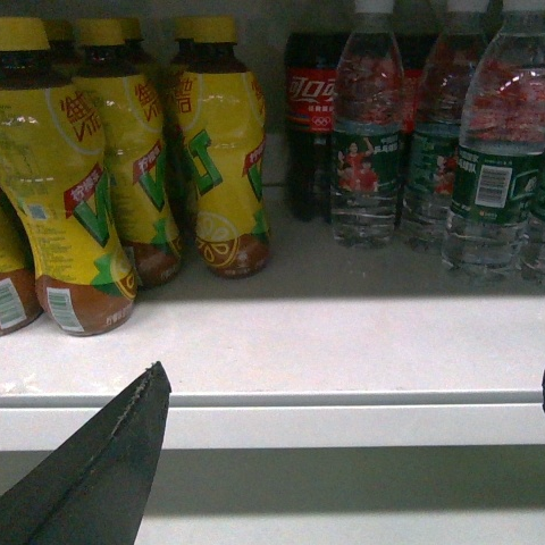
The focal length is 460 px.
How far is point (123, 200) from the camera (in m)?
0.343
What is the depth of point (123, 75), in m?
0.308
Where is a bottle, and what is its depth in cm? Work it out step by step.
Pixel: (41, 130)
Edges: (4, 190), (102, 154)
Size in the image = sqrt((102 - 4)^2 + (190 - 154)^2) = 104 px
Physical size ≈ 6.1 cm
Depth = focal length * physical size / size in the image = 460 * 6.1 / 104 = 27.0 cm
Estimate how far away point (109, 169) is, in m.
0.325
